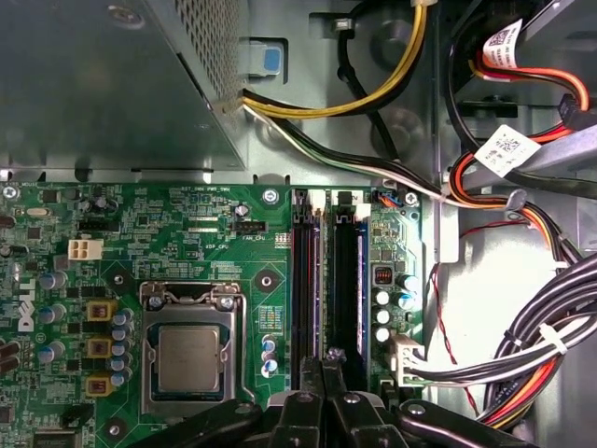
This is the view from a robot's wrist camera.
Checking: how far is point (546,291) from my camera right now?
145 millimetres
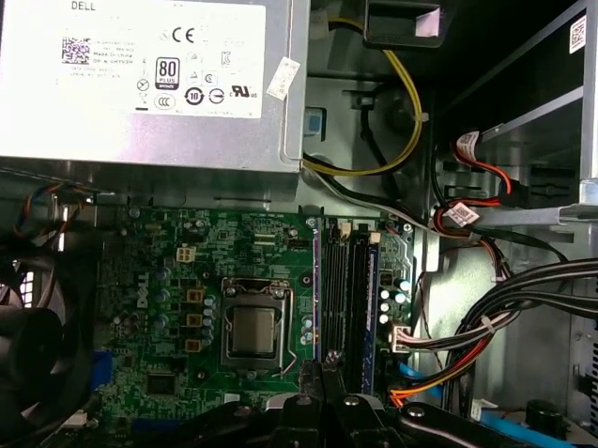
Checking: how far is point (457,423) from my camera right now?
101 millimetres
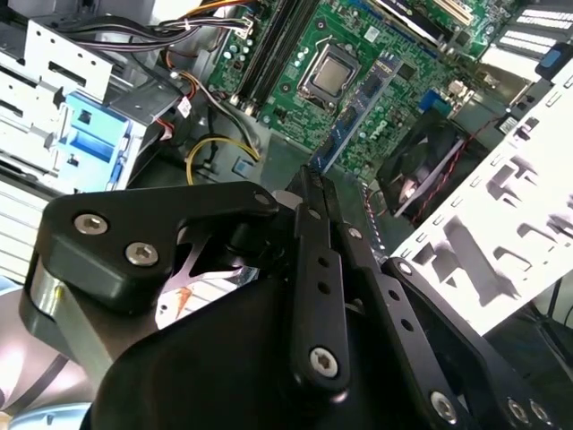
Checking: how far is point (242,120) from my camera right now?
434 millimetres
